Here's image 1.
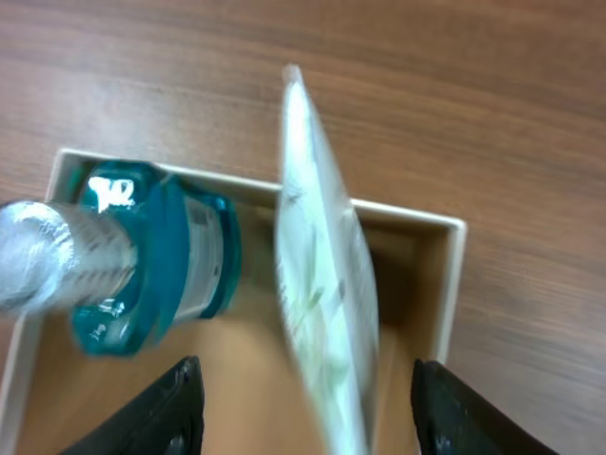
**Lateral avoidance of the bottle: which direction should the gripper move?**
right

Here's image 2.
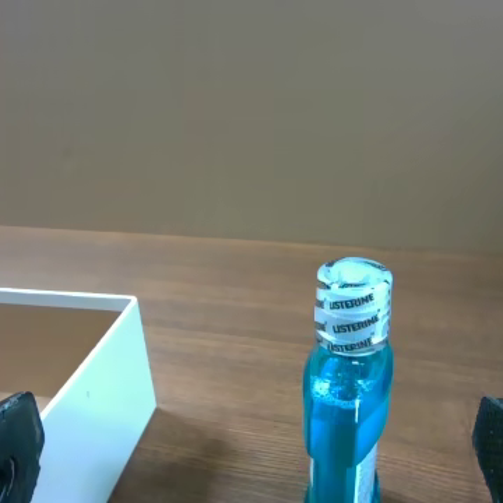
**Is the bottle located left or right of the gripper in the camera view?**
right

